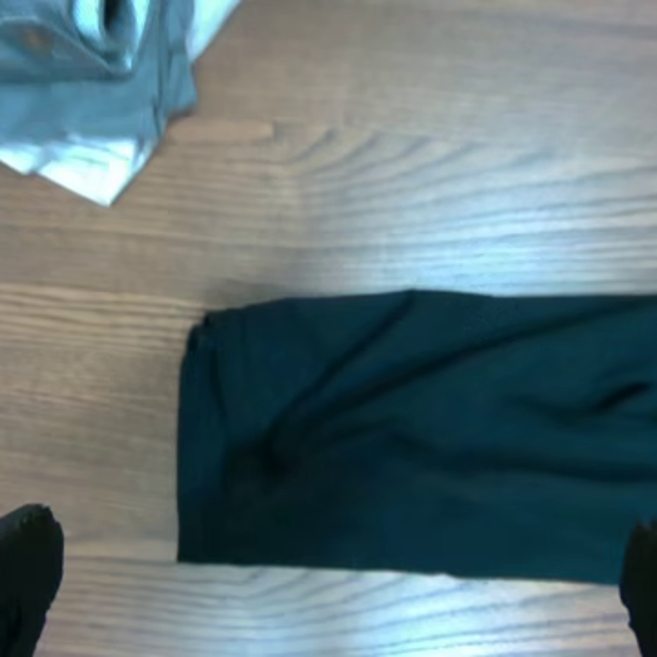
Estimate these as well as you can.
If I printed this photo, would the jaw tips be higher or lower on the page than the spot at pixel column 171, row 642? Higher.
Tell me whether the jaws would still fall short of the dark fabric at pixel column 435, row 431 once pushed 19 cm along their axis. Yes.
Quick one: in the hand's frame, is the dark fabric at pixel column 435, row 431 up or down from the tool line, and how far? 16.0 cm down.
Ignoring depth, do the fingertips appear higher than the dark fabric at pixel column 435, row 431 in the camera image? No.
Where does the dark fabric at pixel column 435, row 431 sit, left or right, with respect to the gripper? Right.
